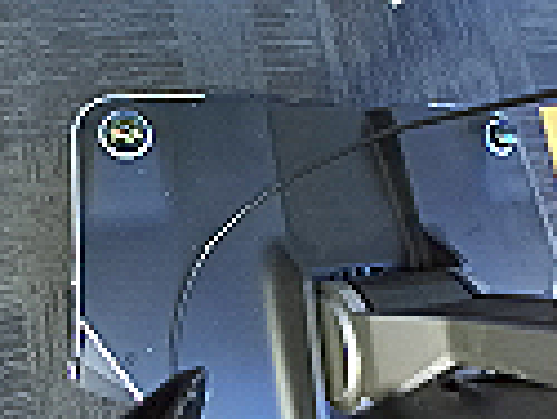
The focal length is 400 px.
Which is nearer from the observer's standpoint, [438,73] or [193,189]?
[193,189]

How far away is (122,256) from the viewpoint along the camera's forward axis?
38.9cm

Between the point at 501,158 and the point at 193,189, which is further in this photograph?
the point at 501,158

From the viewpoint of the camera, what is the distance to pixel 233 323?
0.415 m

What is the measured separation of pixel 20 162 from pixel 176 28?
373 millimetres

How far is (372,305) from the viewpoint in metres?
0.383

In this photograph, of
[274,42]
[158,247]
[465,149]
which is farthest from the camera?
[274,42]

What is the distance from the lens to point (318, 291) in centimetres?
41.8

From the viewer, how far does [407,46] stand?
0.963 metres

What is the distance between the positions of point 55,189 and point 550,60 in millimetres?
1266

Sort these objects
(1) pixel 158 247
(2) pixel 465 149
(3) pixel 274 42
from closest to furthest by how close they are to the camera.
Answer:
(1) pixel 158 247 < (2) pixel 465 149 < (3) pixel 274 42

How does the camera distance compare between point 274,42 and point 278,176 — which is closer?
point 278,176

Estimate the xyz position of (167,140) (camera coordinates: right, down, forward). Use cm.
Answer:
(-12.1, -7.5, 42.8)

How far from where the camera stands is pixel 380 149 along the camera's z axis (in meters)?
0.523

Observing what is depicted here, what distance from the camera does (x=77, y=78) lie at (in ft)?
2.211

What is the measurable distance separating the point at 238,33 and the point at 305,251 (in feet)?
1.782

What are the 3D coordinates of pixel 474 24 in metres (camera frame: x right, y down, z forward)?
(0.494, -0.468, 1.053)

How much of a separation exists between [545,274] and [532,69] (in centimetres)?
75.9

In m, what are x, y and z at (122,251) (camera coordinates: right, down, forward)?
(-0.156, 0.042, 0.390)

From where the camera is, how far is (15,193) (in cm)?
61.5

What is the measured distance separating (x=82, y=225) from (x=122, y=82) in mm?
409

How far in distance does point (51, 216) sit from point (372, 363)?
1.793ft

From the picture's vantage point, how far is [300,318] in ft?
1.418
